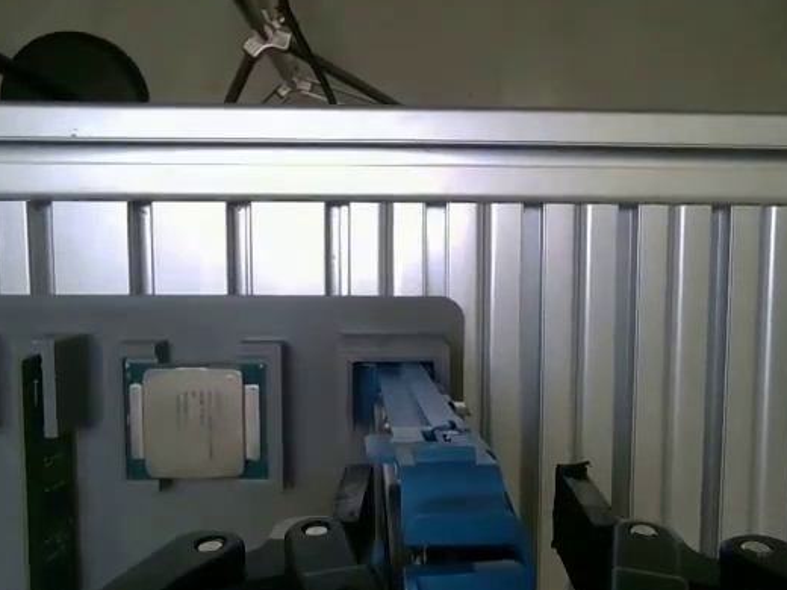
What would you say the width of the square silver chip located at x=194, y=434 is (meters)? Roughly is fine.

0.04 m.

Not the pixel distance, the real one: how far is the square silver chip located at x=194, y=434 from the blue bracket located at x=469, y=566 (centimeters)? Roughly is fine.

15 cm.

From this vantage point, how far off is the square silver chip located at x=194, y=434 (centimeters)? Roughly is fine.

23 cm.

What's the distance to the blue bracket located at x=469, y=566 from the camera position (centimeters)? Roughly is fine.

11 cm.

